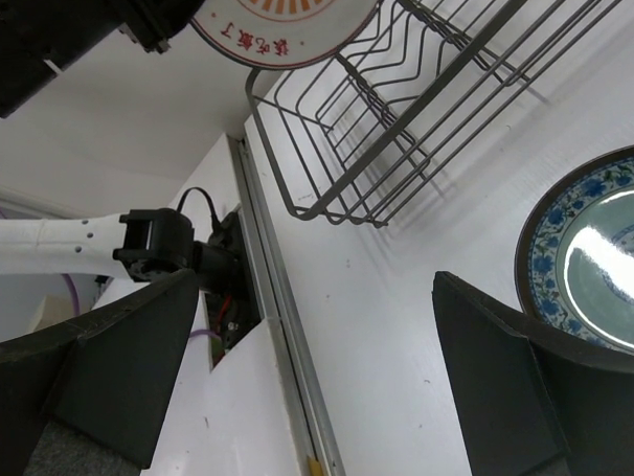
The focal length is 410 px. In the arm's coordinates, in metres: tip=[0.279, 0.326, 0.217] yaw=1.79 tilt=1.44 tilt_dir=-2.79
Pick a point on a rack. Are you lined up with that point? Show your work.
Rack: pixel (379, 116)
Where the gripper would land, going straight down: (525, 360)
Gap right in the picture ~ -0.093 m
Gap up in the picture ~ 0.272 m
Picture right, in the arm's axes = (cos(yaw), sin(yaw)) = (cos(1.79), sin(1.79)) = (-0.217, 0.976)
Picture up, in the arm's axes = (-sin(yaw), cos(yaw)) = (-0.976, -0.217)
Move = gap right * picture right + gap up * picture up = -0.093 * (-0.217, 0.976) + 0.272 * (-0.976, -0.217) = (-0.245, -0.150) m
Goal = tip + move = (0.279, 0.326) + (-0.245, -0.150) = (0.034, 0.176) m
Length of the move = sqrt((-0.245)**2 + (-0.150)**2) = 0.287 m
Lined up (within 0.02 m)? 0.287 >= 0.02, so no
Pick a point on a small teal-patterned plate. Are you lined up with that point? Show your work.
Small teal-patterned plate: pixel (586, 245)
Where the gripper would land, going straight down: (525, 360)
Gap right in the picture ~ 0.057 m
Gap up in the picture ~ 0.065 m
Picture right, in the arm's axes = (cos(yaw), sin(yaw)) = (cos(1.79), sin(1.79)) = (-0.217, 0.976)
Picture up, in the arm's axes = (-sin(yaw), cos(yaw)) = (-0.976, -0.217)
Move = gap right * picture right + gap up * picture up = 0.057 * (-0.217, 0.976) + 0.065 * (-0.976, -0.217) = (-0.076, 0.042) m
Goal = tip + move = (0.279, 0.326) + (-0.076, 0.042) = (0.203, 0.368) m
Length of the move = sqrt((-0.076)**2 + 0.042**2) = 0.087 m
Lined up (within 0.02 m)? 0.087 >= 0.02, so no
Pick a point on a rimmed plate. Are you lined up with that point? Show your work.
Rimmed plate: pixel (265, 22)
Where the gripper would land, going straight down: (525, 360)
Gap right in the picture ~ -0.102 m
Gap up in the picture ~ 0.283 m
Picture right, in the arm's axes = (cos(yaw), sin(yaw)) = (cos(1.79), sin(1.79)) = (-0.217, 0.976)
Picture up, in the arm's axes = (-sin(yaw), cos(yaw)) = (-0.976, -0.217)
Move = gap right * picture right + gap up * picture up = -0.102 * (-0.217, 0.976) + 0.283 * (-0.976, -0.217) = (-0.254, -0.161) m
Goal = tip + move = (0.279, 0.326) + (-0.254, -0.161) = (0.025, 0.165) m
Length of the move = sqrt((-0.254)**2 + (-0.161)**2) = 0.301 m
Lined up (within 0.02 m)? 0.301 >= 0.02, so no
